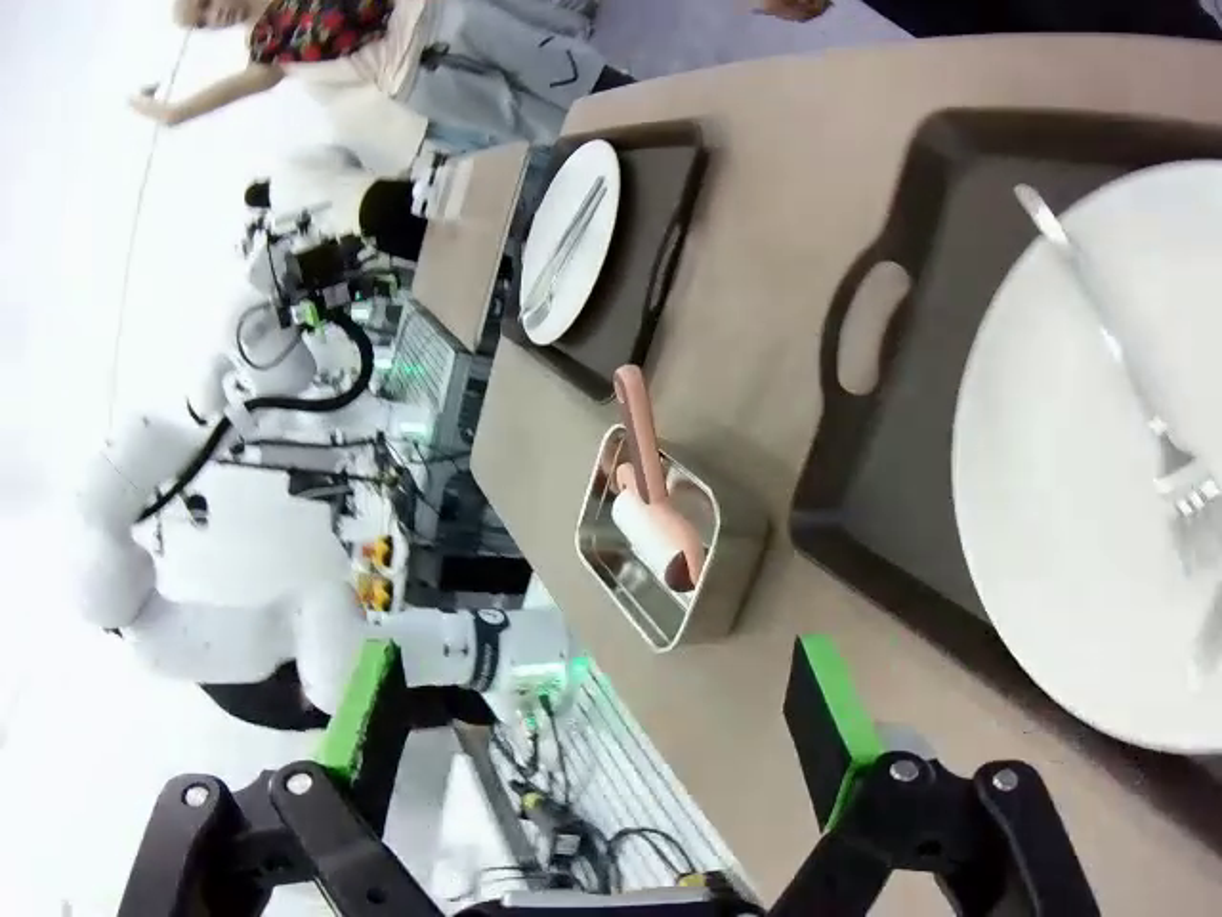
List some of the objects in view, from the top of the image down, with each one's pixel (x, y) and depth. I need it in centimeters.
1. dark brown tray: [663, 163], 67.3 cm
2. white plate: [571, 184], 85.5 cm
3. silver fork: [537, 304], 89.5 cm
4. silver fork: [1186, 484], 22.4 cm
5. dark brown tray: [873, 509], 39.5 cm
6. metal rectangular container: [732, 528], 44.8 cm
7. white plate: [1064, 530], 27.5 cm

